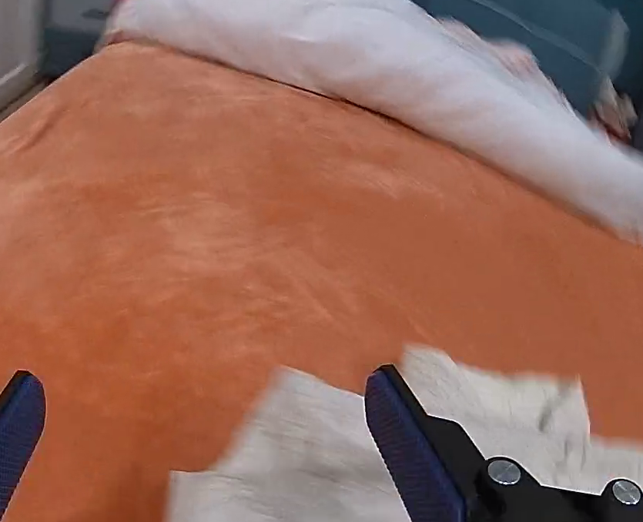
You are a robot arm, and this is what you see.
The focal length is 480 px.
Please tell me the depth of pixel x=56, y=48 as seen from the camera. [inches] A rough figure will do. 60
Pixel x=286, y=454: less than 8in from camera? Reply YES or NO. NO.
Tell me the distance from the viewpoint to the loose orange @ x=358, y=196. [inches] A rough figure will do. Loose orange not visible.
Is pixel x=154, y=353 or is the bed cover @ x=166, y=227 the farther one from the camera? bed cover @ x=166, y=227
